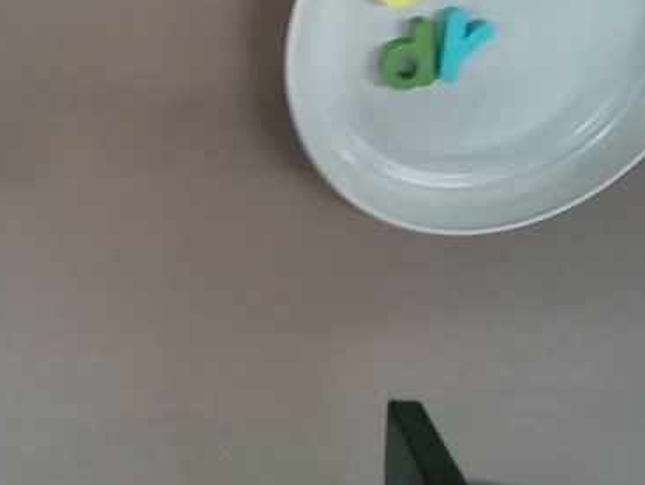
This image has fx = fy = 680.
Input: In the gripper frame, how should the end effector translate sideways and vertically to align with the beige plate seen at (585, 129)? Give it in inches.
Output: Right: 7.5 in, up: 2.3 in.
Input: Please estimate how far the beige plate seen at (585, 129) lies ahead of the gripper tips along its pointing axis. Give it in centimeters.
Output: ~18.7 cm.
